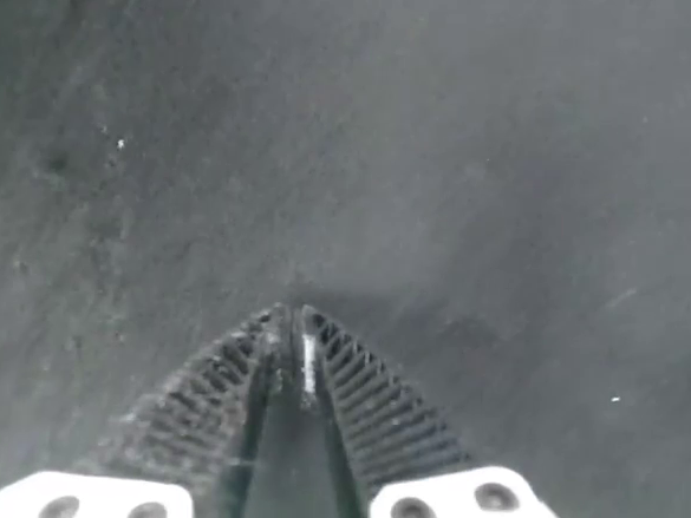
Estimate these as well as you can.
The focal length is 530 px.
**Question:** distance camera the spot at (336,386)
**Answer:** 10.4 cm

**Question:** Along the viewing direction, how far away is the spot at (554,103)?
**Answer:** 16.2 cm

**Question:** What is the distance between the camera and the spot at (255,192)?
**Answer:** 13.6 cm

**Question:** Camera-to-spot at (125,320) range?
**Answer:** 12.8 cm

